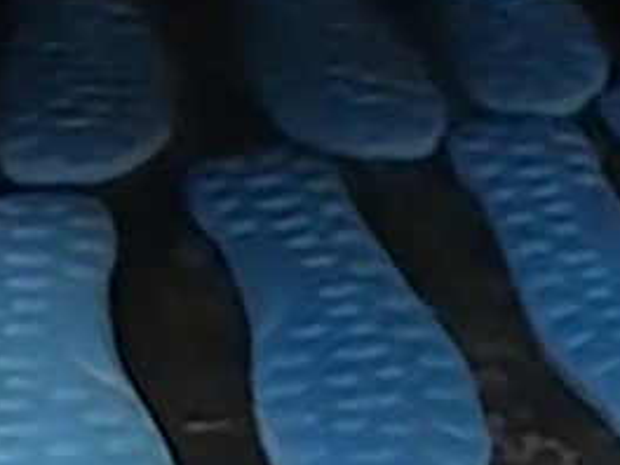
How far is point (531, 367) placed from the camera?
2.322ft

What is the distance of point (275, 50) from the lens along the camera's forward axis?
0.914m

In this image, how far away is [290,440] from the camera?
65.7 centimetres

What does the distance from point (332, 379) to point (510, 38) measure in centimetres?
30.8

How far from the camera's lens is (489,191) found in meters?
0.806

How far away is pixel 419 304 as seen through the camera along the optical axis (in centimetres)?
73.1

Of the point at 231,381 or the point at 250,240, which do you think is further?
the point at 250,240

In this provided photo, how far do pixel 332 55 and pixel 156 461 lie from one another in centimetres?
31.0

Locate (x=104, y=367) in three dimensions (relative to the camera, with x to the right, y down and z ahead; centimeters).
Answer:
(-7.6, 5.0, 69.8)

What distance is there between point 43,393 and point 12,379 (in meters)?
0.017

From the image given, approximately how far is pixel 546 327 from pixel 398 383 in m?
0.070

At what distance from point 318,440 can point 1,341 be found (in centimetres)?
13.2

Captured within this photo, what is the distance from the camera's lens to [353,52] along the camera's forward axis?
90.7cm

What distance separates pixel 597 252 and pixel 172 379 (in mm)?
183

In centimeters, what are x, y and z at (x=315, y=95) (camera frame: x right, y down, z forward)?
(0.3, -6.4, 87.9)

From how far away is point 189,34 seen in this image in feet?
3.035

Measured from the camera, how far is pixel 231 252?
29.85 inches

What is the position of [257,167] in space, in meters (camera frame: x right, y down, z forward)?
(-0.023, -0.028, 0.815)

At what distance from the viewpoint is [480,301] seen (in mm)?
751
